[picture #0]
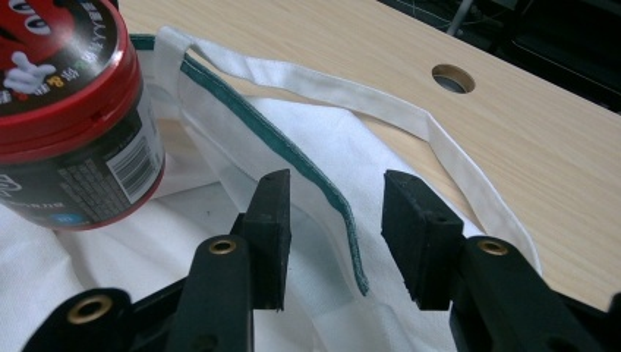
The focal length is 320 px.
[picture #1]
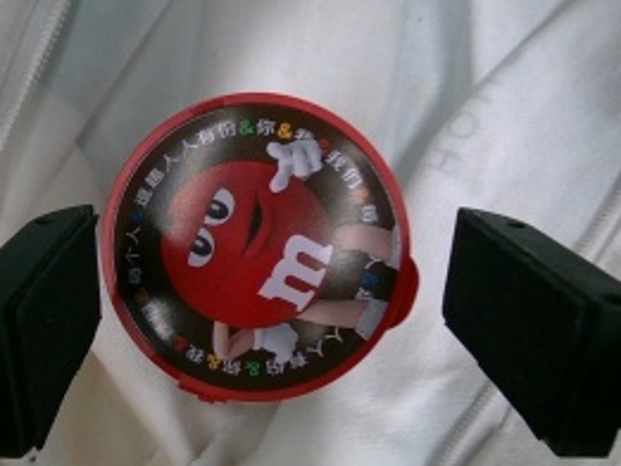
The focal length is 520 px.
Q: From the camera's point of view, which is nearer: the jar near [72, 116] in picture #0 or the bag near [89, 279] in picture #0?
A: The jar is the nearer one.
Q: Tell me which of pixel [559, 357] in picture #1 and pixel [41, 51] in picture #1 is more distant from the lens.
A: Pixel [41, 51] in picture #1 is farther.
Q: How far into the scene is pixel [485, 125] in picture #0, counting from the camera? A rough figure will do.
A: That's 31 cm.
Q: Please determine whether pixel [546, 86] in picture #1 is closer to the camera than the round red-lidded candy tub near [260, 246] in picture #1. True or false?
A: False.
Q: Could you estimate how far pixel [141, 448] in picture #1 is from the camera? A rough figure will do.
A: Depth: 17 cm.
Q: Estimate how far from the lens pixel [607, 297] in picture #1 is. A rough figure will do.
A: About 7 cm from the camera.
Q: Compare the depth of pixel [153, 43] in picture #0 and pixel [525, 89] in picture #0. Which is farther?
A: Probably pixel [525, 89] in picture #0.
